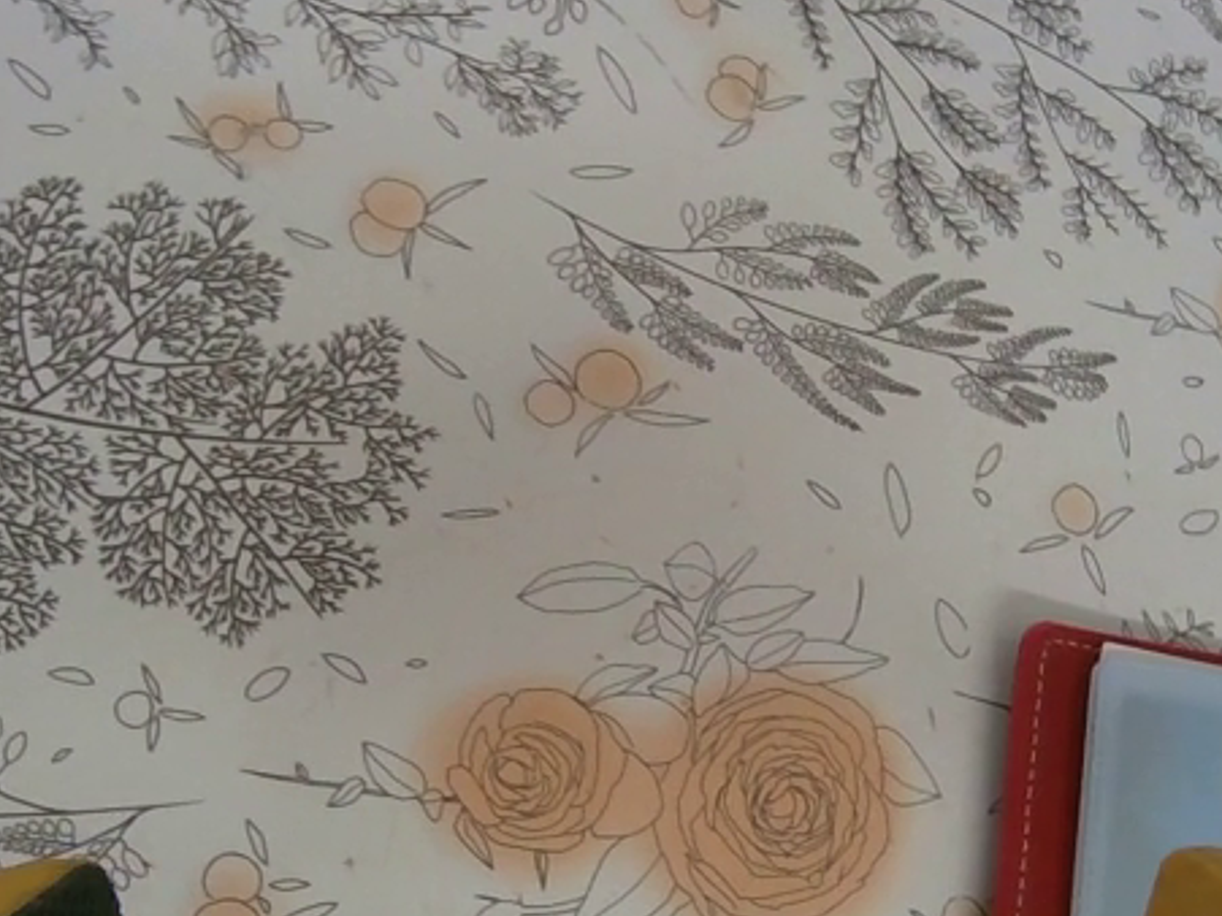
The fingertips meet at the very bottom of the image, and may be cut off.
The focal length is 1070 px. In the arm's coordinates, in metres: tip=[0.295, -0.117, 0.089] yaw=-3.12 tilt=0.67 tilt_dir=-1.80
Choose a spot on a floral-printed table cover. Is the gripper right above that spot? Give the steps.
Floral-printed table cover: pixel (451, 391)
Spot straight below the gripper: (534, 831)
Error right in the image ≈ -0.013 m
Error up in the image ≈ 0.073 m
Image right, in the arm's axes = (cos(yaw), sin(yaw)) = (cos(-3.12), sin(-3.12)) = (-1.000, -0.022)
Image up, in the arm's axes = (-sin(yaw), cos(yaw)) = (0.022, -1.000)
Move = error right · image right + error up · image up = -0.013 · (-1.000, -0.022) + 0.073 · (0.022, -1.000) = (0.015, -0.073) m
Goal = tip + move = (0.295, -0.117) + (0.015, -0.073) = (0.310, -0.190) m
Distance to move = √(0.015² + (-0.073)²) = 0.075 m
Lined up (within 0.02 m)? 0.075 ≥ 0.02, so no
